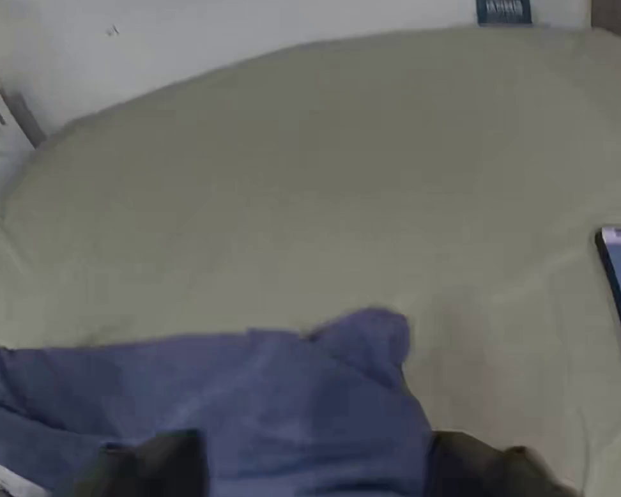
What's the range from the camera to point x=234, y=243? Roughly 0.407 metres
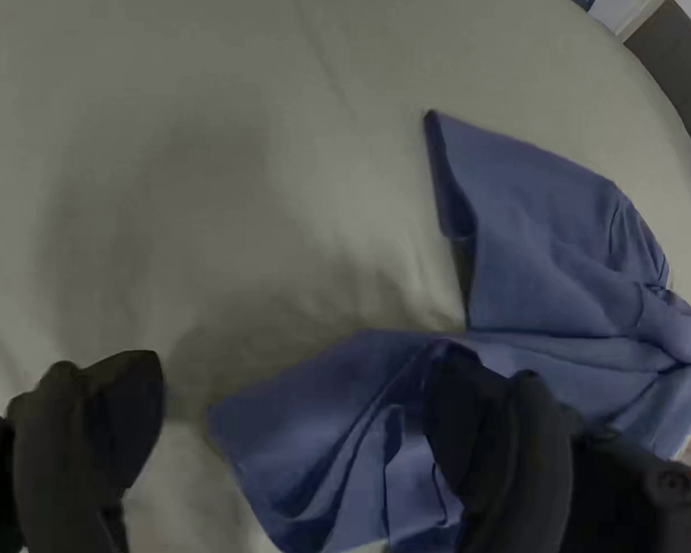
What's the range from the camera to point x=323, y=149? Roughly 0.147 metres
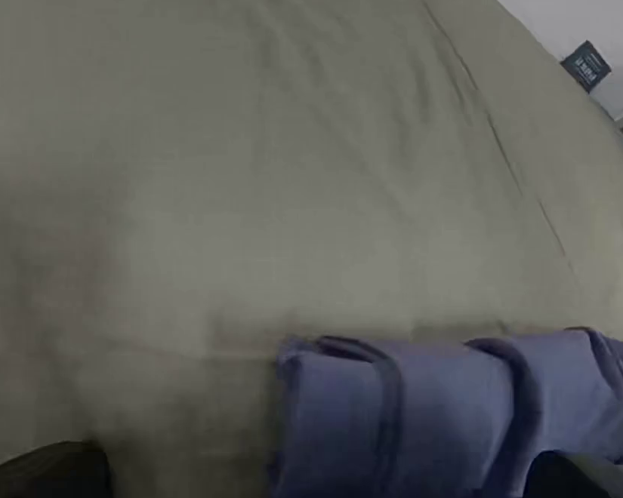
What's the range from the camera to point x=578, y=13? Roughly 1.010 metres
